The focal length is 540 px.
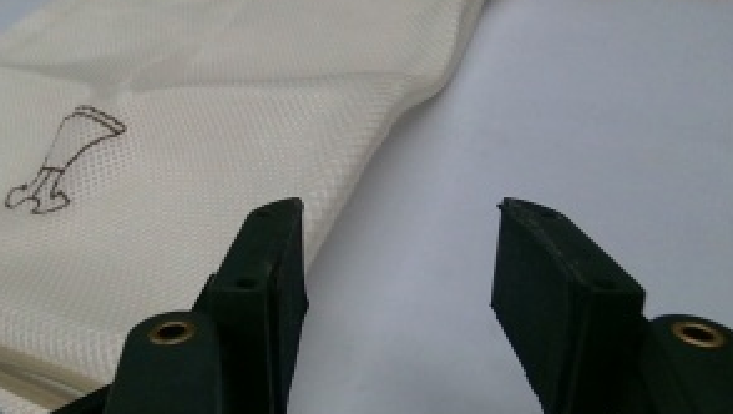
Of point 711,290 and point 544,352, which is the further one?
point 711,290

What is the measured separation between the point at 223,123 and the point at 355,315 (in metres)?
0.143

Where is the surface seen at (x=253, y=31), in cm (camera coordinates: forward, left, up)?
(39.4, 8.2, 12.7)

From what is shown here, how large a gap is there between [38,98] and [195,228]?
0.566ft

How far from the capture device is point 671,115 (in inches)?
11.03

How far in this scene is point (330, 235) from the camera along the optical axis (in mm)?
248

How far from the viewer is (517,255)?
3.73 inches

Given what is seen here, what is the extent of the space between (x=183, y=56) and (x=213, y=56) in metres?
0.023

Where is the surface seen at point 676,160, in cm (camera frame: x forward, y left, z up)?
(25.8, -14.6, 2.2)

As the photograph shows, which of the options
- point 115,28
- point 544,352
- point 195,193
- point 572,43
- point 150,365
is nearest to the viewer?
point 150,365

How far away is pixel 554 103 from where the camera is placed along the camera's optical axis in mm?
298

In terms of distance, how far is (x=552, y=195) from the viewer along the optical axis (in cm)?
25.1

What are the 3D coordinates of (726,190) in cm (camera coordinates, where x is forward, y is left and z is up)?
(24.2, -15.9, 0.7)

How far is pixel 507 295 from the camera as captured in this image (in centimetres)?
9.9

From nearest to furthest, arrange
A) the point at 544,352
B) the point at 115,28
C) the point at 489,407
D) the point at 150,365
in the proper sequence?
the point at 150,365 → the point at 544,352 → the point at 489,407 → the point at 115,28

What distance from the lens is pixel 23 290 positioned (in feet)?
0.781

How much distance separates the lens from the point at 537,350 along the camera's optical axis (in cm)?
8.7

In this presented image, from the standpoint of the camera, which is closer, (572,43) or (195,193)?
(195,193)

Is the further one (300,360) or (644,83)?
(644,83)

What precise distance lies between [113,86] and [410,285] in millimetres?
248

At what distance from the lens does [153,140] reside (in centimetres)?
30.5

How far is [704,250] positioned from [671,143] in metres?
0.068

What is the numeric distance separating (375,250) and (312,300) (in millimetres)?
36
